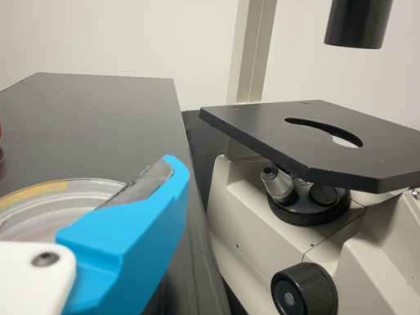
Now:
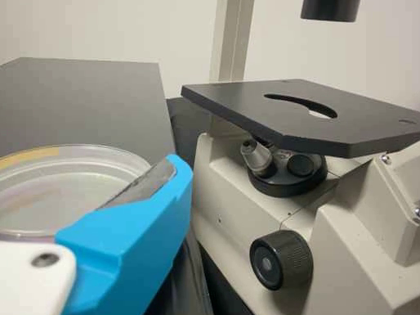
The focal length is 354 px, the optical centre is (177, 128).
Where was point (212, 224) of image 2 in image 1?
[230, 250]
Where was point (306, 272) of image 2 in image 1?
[331, 308]
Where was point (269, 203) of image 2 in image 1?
[290, 232]
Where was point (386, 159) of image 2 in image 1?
[417, 194]
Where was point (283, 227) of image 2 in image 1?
[305, 260]
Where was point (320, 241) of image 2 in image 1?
[346, 278]
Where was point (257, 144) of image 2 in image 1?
[279, 171]
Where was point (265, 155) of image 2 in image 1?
[287, 182]
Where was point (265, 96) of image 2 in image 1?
[286, 120]
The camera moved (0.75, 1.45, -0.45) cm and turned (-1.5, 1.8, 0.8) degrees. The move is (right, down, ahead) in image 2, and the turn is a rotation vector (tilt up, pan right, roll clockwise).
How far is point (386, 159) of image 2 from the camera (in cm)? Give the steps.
Same point in image 1: (417, 194)
Lens distortion: small
Corrected for the turn = (417, 194) rotated by (1.5, -1.8, -0.8) degrees = (401, 180)
Parallax in y = 180 - 159 = 21 px
Pixels from centre = 180 - 128 = 52 px
Depth = (focal length · move down - pixels from centre · move ahead) / parallax = (354 · 1.45 - 52 · (-0.45)) / 21 = (513.3 - (-23.4)) / 21 = 536.7 / 21 = 25.6 cm
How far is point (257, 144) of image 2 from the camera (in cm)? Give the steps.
Same point in image 1: (279, 171)
Lens distortion: small
Corrected for the turn = (279, 171) rotated by (1.5, -1.8, -0.8) degrees = (267, 160)
Parallax in y = 160 - 144 = 16 px
Pixels from centre = 160 - 128 = 32 px
Depth = (focal length · move down - pixels from centre · move ahead) / parallax = (354 · 1.45 - 32 · (-0.45)) / 16 = (513.3 - (-14.4)) / 16 = 527.7 / 16 = 33.0 cm
